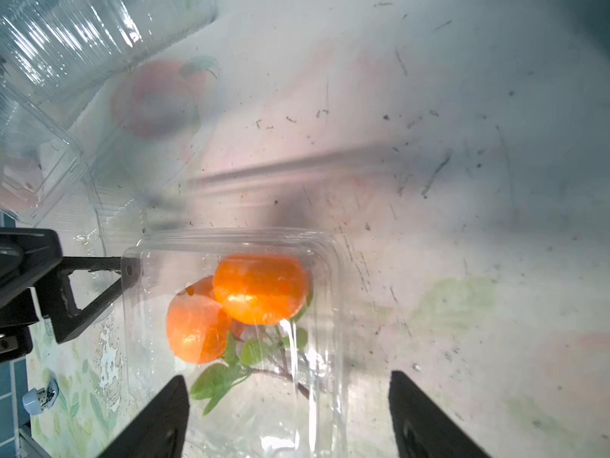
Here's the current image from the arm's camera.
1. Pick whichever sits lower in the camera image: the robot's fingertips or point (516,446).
In the camera image, point (516,446) appears lower than the robot's fingertips.
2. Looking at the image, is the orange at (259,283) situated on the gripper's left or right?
Easy: left.
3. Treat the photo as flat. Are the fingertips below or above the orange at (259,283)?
The fingertips appear below the orange at (259,283) in the photo.
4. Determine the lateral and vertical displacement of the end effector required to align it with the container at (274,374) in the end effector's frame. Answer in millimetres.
Shift 7 millimetres left and 105 millimetres down.
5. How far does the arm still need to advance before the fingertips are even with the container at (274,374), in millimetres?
That'd be 83 millimetres.
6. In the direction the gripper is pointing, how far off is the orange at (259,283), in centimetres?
7.0 centimetres along the approach axis.
